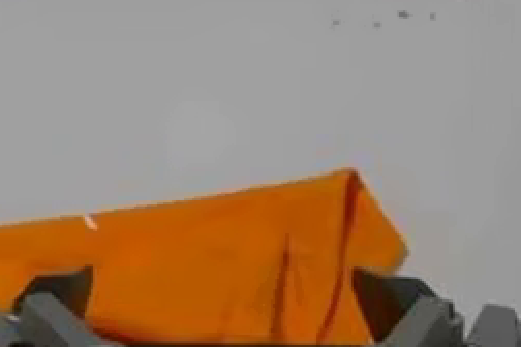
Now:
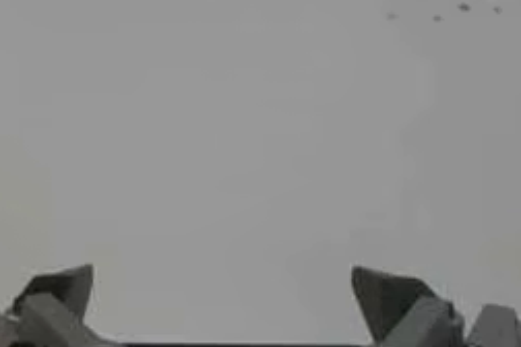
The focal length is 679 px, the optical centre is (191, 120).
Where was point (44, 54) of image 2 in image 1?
[16, 55]
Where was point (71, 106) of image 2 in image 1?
[38, 104]
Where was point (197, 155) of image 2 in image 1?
[149, 151]
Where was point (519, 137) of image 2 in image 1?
[439, 136]
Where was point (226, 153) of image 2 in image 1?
[175, 149]
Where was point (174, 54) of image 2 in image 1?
[136, 56]
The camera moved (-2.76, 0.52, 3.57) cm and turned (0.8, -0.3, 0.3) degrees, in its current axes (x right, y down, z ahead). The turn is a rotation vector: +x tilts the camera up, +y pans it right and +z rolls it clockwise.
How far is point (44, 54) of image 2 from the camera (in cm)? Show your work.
Match in image 1: (16, 55)
Lens distortion: small
With the camera's turn undone = (16, 55) rotated by (-0.8, 0.3, -0.3) degrees = (20, 66)
Parallax in x = 20 - 44 = -24 px
Pixels from centre = 20 - 191 = -171 px
Depth = (focal length × move right - pixels from centre × move ahead) / parallax = (679 × (-2.76) - (-171) × 3.57) / (-24) = (-1874.04 - (-610.47)) / (-24) = -1263.57 / (-24) = 52.6 cm
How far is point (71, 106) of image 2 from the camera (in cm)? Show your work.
Match in image 1: (38, 104)
Lens distortion: small
With the camera's turn undone = (38, 104) rotated by (-0.8, 0.3, -0.3) degrees = (42, 114)
Parallax in x = 42 - 71 = -29 px
Pixels from centre = 42 - 191 = -149 px
Depth = (focal length × move right - pixels from centre × move ahead) / parallax = (679 × (-2.76) - (-149) × 3.57) / (-29) = (-1874.04 - (-531.93)) / (-29) = -1342.11 / (-29) = 46.3 cm
